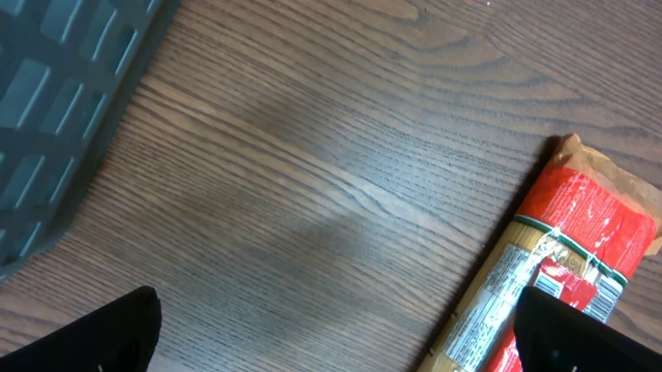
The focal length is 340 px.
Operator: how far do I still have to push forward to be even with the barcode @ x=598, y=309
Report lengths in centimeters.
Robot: 8.0 centimeters
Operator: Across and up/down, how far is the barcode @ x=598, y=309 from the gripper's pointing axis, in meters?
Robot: right by 0.165 meters and down by 0.086 meters
